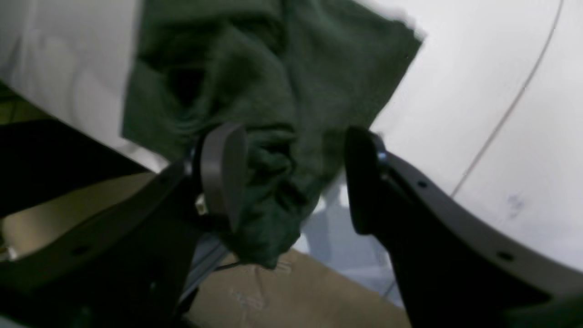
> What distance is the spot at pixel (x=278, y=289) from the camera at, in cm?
131.5 cm
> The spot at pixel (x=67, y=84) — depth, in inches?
11.6 in
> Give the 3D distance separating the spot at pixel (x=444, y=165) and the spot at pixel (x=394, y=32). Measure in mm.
95 mm
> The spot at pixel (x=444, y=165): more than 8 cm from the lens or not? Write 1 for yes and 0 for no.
1
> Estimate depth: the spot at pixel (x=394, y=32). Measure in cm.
15.2 cm
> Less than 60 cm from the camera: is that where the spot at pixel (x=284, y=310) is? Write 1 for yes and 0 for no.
0
